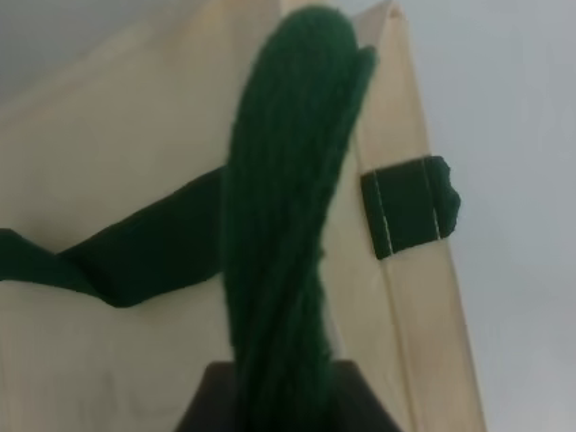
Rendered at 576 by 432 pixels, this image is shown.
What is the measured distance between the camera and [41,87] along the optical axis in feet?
1.507

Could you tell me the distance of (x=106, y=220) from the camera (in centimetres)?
43.4

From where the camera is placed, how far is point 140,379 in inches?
16.54

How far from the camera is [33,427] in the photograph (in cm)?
43.2

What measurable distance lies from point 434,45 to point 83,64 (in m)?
0.206

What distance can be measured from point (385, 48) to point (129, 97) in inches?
5.92

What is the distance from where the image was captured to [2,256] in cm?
42.2

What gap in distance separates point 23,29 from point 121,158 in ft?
0.360

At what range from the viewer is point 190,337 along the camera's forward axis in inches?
16.29

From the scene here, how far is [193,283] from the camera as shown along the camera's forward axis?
0.407 m

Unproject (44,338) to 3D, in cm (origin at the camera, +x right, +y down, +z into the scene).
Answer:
(-13.0, 6.6, 43.7)

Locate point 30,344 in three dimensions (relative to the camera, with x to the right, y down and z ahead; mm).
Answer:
(-138, 69, 438)

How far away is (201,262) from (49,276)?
81 millimetres

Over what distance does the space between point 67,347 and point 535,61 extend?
318 millimetres

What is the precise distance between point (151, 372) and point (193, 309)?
4.0 centimetres

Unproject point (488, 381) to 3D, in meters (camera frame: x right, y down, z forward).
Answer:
(0.110, 0.091, 0.462)

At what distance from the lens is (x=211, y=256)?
1.309ft

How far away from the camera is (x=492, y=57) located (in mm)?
502
